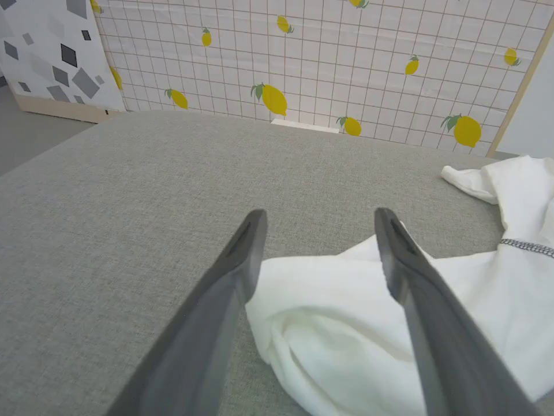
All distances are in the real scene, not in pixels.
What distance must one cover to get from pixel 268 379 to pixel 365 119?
2.740 feet

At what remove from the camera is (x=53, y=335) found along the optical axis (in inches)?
7.01

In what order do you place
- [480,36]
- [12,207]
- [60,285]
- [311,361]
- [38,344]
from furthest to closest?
[480,36] > [12,207] > [60,285] > [38,344] > [311,361]

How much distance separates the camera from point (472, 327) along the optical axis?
6.3cm

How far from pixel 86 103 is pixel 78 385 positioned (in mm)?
1272

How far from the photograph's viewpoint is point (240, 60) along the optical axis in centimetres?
86.1

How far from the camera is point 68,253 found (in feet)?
0.740

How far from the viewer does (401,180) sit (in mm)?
286

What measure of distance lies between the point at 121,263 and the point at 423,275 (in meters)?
0.205

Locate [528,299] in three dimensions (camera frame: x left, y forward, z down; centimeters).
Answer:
(-16.5, 16.8, 6.1)

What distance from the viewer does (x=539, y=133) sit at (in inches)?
33.81

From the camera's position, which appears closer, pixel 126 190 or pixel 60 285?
pixel 60 285

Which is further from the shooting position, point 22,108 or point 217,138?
point 22,108

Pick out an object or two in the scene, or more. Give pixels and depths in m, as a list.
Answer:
- lemon-patterned grid panel [312,58]: 0.790 m

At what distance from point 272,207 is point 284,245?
0.047 meters

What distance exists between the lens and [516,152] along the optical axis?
921 millimetres

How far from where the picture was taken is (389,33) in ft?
2.265

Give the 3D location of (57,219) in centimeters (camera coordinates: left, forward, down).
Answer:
(18.6, 25.9, 0.9)
